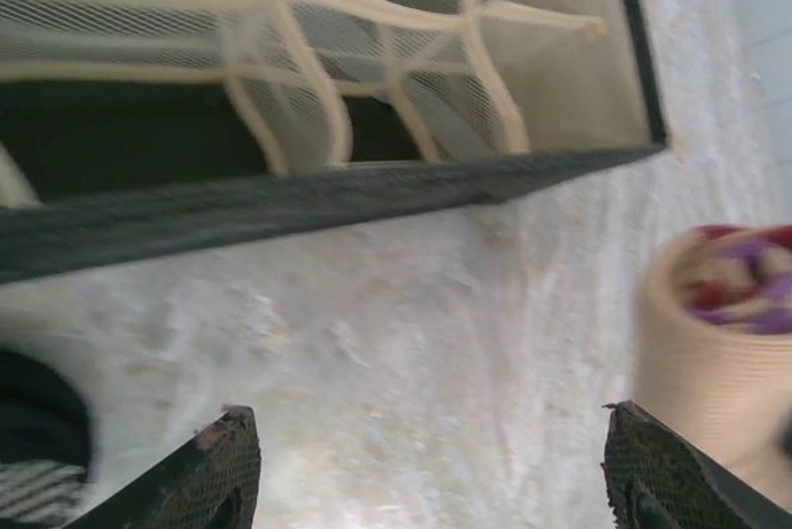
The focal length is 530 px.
Q: After turning this image a quarter turn clockwise, is the tan roll at <749, 331> below or above the striped sock at <34, 465>?
A. below
B. above
A: A
Q: If the tan roll at <749, 331> and the striped sock at <34, 465> are sorted by x with reverse=True, which ends up last, the striped sock at <34, 465> or the tan roll at <749, 331>?
A. the striped sock
B. the tan roll
A: A
